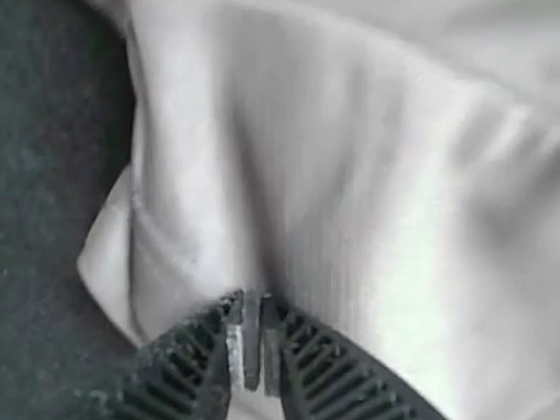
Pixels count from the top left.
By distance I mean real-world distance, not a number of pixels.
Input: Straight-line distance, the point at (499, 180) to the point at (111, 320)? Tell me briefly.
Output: Around 8.9 cm, point to point.
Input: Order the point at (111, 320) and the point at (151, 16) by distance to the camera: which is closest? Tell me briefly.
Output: Pretty sure it's the point at (151, 16).
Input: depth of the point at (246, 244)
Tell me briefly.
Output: Somewhere near 12.9 cm.
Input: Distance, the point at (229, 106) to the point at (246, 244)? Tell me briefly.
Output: They're about 2.8 cm apart.
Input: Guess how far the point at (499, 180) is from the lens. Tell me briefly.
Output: Roughly 13.1 cm from the viewpoint.
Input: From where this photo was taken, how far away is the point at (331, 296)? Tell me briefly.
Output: About 13.0 cm.
